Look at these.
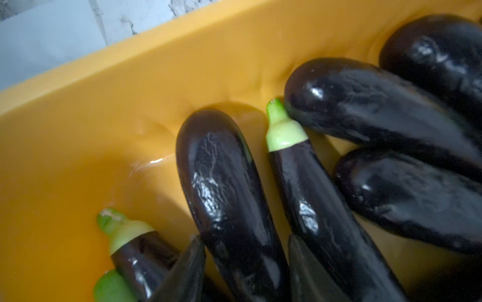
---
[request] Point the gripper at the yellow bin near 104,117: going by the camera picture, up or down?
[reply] Up
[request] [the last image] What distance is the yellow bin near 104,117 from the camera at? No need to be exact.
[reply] Roughly 79 mm
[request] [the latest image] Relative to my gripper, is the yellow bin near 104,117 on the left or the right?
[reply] Left
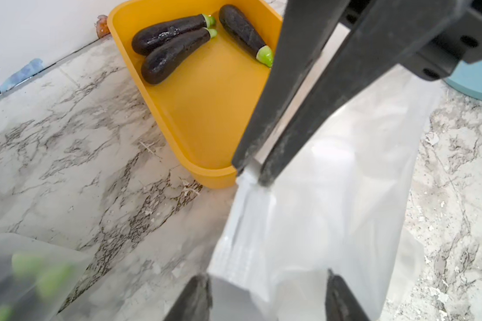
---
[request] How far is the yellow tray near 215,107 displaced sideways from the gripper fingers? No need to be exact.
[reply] Left: 73 mm
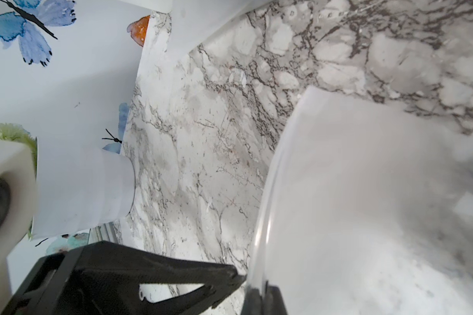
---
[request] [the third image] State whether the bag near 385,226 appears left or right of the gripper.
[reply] Right
